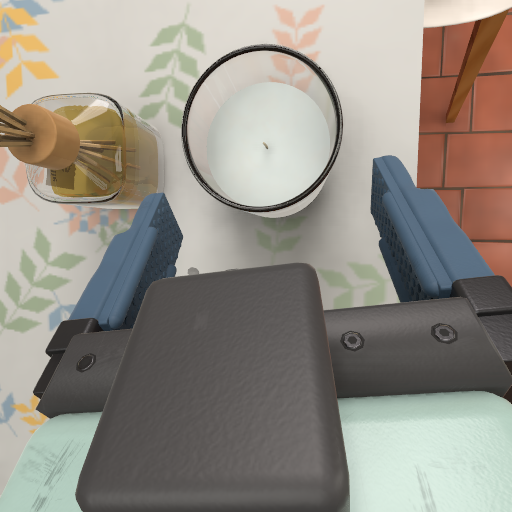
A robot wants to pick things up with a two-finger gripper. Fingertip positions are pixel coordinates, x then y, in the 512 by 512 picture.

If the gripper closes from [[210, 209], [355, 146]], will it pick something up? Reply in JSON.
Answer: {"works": true}

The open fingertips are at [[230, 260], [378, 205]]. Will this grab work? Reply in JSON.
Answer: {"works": false, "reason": "slips"}

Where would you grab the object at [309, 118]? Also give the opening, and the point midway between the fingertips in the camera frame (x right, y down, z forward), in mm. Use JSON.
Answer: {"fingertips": [[211, 185], [334, 125]], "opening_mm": 90, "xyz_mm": [10, -66, 217]}

